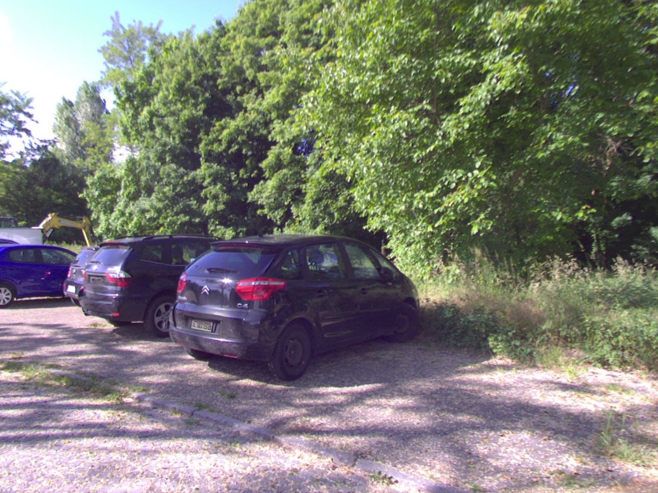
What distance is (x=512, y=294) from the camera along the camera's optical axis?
9.12 meters

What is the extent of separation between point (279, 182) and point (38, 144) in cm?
3342

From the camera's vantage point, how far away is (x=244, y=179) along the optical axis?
30879 mm

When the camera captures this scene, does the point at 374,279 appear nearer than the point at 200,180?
Yes

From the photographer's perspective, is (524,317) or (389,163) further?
(389,163)

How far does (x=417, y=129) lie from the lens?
1188 cm

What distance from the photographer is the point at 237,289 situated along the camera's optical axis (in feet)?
18.0

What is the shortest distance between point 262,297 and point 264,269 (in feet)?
1.01

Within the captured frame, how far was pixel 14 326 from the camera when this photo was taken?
28.1ft

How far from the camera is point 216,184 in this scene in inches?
1164

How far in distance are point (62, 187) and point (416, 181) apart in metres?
41.9

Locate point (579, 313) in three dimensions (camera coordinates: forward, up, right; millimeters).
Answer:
(7305, -880, 3340)

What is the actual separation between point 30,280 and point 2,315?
4.76 ft

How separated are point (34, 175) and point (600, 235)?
4325 cm

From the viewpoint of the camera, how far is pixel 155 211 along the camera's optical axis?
89.1ft

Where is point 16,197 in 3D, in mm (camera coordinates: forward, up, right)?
(41365, 4279, -27912)

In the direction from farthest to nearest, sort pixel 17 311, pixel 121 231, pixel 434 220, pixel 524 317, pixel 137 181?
1. pixel 137 181
2. pixel 121 231
3. pixel 434 220
4. pixel 17 311
5. pixel 524 317

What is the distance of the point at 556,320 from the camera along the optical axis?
7304 millimetres

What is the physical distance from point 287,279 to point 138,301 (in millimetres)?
3157

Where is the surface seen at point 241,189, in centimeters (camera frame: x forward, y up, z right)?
(2608, 292, -465)

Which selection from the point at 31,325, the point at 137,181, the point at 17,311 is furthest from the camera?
the point at 137,181

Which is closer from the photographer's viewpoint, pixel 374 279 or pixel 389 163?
pixel 374 279

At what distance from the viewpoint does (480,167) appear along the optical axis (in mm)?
12149
